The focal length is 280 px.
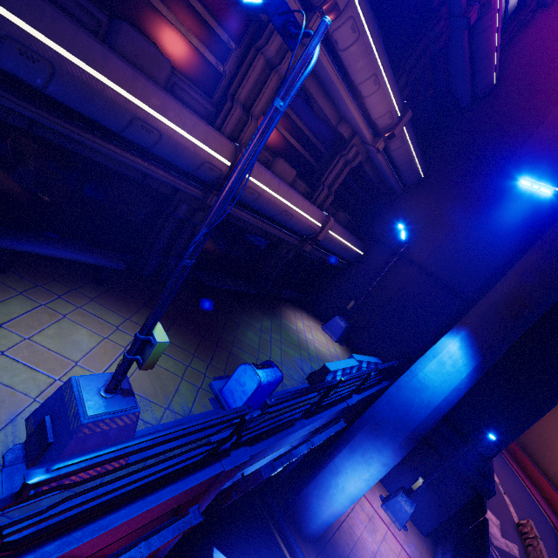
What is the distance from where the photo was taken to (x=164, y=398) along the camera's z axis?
5387mm

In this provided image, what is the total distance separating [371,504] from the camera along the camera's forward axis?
40.7 ft

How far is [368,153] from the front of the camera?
38.4 feet

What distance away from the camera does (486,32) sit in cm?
1017

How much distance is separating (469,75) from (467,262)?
7.92 m

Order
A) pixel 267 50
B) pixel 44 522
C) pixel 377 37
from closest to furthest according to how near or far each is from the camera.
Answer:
pixel 44 522, pixel 267 50, pixel 377 37

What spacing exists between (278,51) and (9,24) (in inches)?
208

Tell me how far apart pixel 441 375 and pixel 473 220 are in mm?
7821

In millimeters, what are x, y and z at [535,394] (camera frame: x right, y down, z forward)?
(10620, 4778, 11539)

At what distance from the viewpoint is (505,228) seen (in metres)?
12.7

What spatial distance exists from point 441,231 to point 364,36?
8931 millimetres

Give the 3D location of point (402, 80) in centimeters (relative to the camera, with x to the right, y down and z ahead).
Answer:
(439, -705, 992)

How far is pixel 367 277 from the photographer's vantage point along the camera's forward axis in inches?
581

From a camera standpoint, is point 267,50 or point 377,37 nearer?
point 267,50

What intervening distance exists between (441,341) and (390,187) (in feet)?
26.9

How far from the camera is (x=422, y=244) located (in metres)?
13.5

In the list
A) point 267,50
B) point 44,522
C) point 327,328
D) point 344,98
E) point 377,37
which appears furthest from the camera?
point 327,328

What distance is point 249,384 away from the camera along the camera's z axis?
18.9ft

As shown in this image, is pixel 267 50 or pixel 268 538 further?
pixel 268 538

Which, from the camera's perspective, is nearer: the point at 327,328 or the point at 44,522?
the point at 44,522

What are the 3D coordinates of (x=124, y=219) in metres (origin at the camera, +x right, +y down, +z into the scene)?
(-4.23, -1.63, 7.63)

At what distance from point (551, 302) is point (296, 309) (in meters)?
9.72

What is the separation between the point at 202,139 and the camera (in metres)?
6.36
